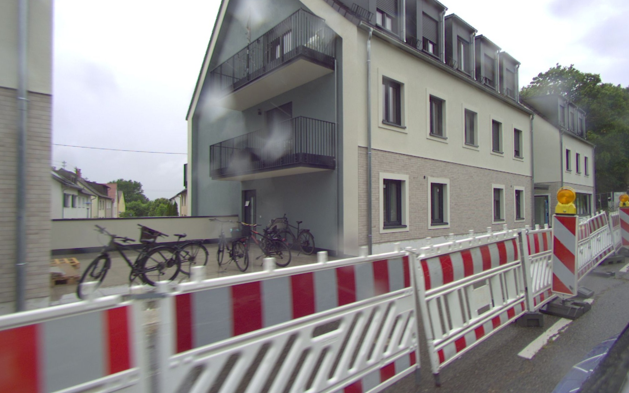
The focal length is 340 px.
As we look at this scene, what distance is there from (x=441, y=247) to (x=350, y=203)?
435 centimetres

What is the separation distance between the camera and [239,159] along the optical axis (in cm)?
1194

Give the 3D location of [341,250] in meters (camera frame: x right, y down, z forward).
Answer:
(0.78, 1.51, 9.98)

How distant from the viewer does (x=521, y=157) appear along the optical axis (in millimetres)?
16734

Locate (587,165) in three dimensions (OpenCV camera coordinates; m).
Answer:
(19.79, -2.14, 25.46)

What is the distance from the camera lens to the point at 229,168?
489 inches

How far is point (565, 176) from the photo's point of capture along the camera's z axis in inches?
841

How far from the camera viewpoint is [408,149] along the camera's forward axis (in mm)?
10527

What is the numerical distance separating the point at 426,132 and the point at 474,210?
413 cm

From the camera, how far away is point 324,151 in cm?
1061

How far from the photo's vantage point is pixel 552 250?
16.2 feet

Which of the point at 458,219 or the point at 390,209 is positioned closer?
the point at 390,209

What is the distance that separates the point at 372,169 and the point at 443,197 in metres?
4.14

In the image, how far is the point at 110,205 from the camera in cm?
6950

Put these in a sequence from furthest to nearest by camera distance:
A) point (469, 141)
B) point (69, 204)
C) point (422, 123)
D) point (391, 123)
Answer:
1. point (69, 204)
2. point (469, 141)
3. point (422, 123)
4. point (391, 123)

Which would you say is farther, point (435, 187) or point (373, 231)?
point (435, 187)

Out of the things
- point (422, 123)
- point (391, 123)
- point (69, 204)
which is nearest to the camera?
point (391, 123)

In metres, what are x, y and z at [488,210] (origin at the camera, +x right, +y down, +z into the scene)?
(7.01, 0.55, 14.09)

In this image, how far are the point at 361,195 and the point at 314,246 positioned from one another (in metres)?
2.29

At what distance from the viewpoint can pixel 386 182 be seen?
10.1 meters

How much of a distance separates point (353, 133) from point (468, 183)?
20.3 ft

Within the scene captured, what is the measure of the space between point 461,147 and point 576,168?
15965mm

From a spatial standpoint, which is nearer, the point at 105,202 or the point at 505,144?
the point at 505,144
